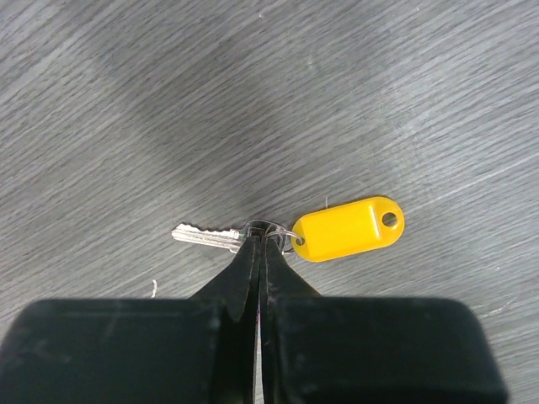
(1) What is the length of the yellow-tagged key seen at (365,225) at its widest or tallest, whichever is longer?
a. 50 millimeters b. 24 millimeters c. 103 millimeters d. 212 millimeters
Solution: a.
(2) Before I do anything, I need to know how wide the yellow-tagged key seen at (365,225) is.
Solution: 22 millimeters
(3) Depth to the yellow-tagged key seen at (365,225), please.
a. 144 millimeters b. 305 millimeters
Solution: a.
